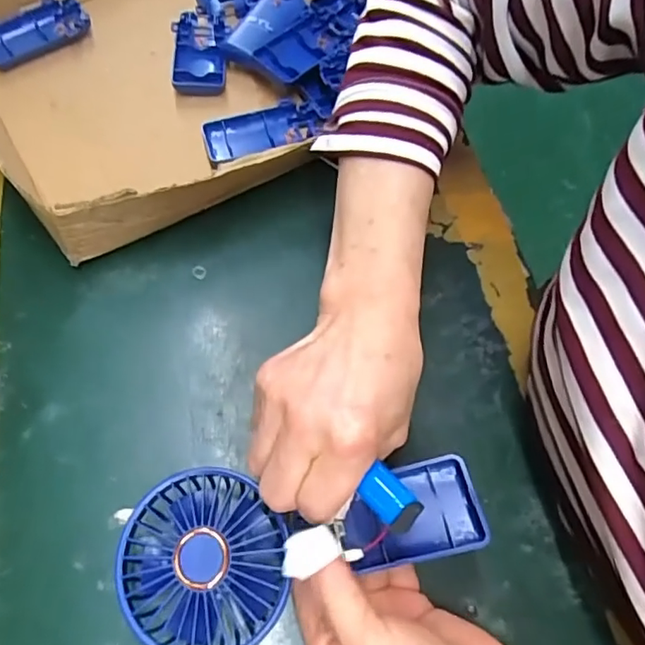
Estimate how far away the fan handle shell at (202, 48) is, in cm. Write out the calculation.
Edges: (198, 11), (197, 95)
Physical size: about 7.5 cm
Apparent size = sqrt((198 - 197)^2 + (95 - 11)^2) = 84 px
Focal length: about 540 px
Distance from the camera = focal length * physical size / apparent size = 540 * 7.5 / 84 = 48.2 cm
